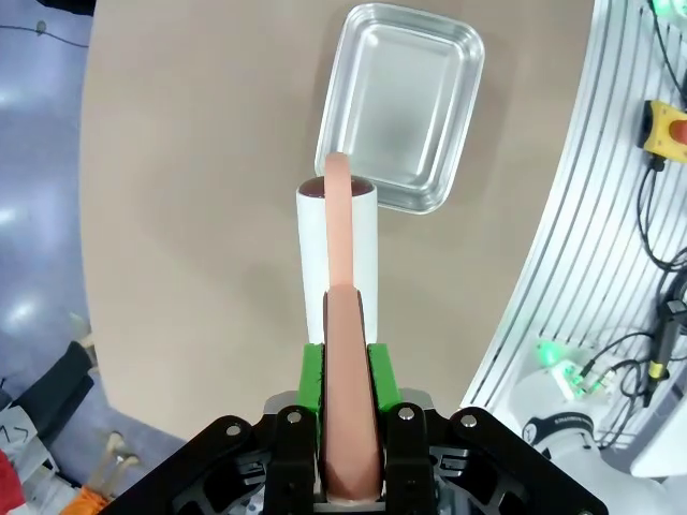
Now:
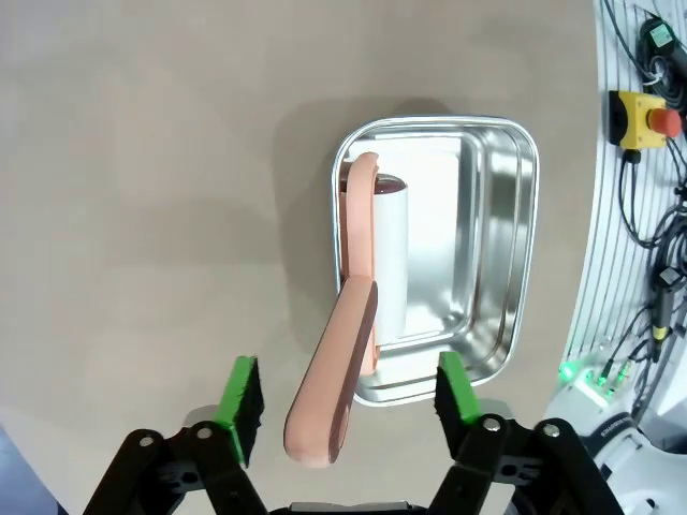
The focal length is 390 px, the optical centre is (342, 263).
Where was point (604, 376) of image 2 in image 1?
[582, 375]
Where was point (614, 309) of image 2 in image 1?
[612, 317]
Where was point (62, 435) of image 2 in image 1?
[123, 178]
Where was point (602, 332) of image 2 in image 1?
[595, 334]
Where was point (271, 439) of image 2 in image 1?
[262, 227]
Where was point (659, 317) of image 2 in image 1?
[658, 350]
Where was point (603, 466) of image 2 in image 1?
[546, 449]
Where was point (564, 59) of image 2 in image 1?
[553, 21]
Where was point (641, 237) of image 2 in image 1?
[656, 255]
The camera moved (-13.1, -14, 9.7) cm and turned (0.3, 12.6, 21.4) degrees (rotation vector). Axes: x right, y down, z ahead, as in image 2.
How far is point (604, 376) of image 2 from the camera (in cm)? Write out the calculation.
In image 1: (582, 375)
Lens distortion: too large to triangulate
Estimated depth ≈ 55.7 cm
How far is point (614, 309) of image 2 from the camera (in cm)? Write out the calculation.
In image 1: (612, 317)
Lens distortion: too large to triangulate
Estimated depth ≈ 56.9 cm
